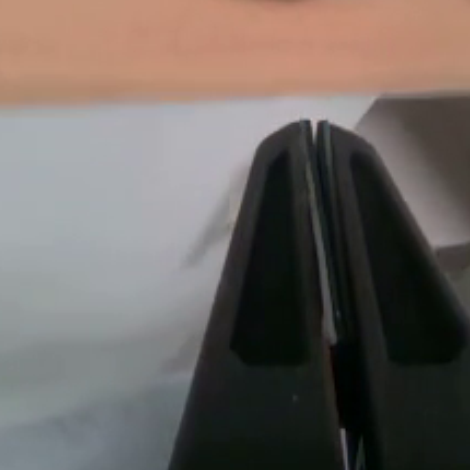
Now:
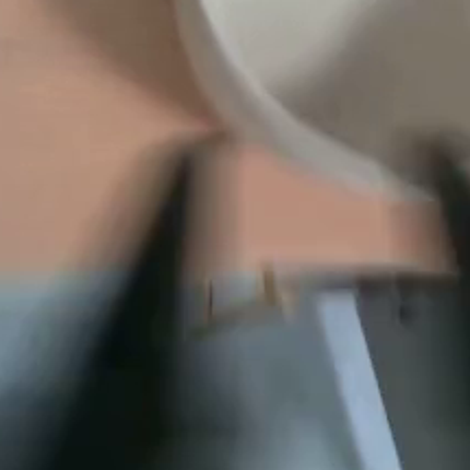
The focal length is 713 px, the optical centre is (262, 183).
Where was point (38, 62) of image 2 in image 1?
out of view
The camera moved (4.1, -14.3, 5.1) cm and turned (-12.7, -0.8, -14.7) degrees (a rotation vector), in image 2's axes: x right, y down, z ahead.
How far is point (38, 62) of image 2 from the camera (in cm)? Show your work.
Same point in image 1: out of view, so can't triangulate
Estimated depth ≈ 21.7 cm
